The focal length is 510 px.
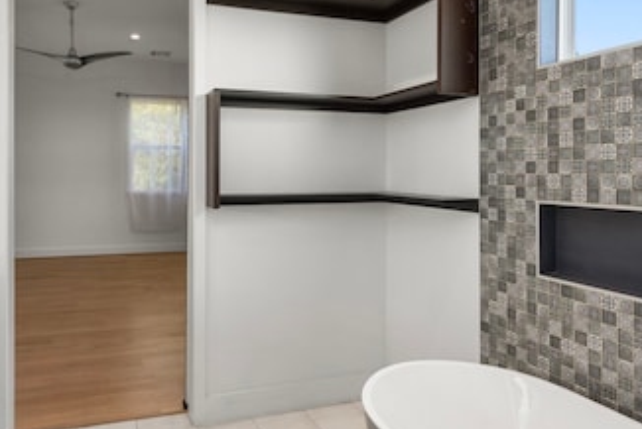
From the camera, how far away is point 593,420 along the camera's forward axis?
5.76ft

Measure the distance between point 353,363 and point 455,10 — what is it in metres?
1.92

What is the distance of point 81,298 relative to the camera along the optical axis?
482 centimetres

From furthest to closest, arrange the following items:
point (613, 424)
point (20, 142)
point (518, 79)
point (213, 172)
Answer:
1. point (20, 142)
2. point (213, 172)
3. point (518, 79)
4. point (613, 424)

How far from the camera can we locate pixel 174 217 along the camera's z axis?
23.7 ft

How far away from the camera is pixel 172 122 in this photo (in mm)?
7103

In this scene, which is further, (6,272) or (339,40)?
(339,40)

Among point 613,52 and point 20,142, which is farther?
point 20,142

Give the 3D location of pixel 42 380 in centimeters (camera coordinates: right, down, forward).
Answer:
(-169, 99, 296)

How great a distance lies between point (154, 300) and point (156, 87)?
140 inches

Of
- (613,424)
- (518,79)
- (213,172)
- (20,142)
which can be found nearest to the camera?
(613,424)

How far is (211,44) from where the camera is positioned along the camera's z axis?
2.48 meters

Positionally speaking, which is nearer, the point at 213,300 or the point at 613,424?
the point at 613,424

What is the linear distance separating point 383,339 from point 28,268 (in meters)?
4.95

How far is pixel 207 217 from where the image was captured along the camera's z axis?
8.43 ft

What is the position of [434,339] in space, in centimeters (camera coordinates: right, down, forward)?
(52, 60, 267)

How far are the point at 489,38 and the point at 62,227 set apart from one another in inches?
252

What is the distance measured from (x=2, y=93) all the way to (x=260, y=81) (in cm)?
124

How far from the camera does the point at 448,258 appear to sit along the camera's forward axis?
8.33 ft

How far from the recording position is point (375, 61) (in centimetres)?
290

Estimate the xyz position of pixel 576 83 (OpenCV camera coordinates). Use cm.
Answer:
(85, -46, 185)

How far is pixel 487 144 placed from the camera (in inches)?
87.5

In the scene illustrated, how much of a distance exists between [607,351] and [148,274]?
16.9ft
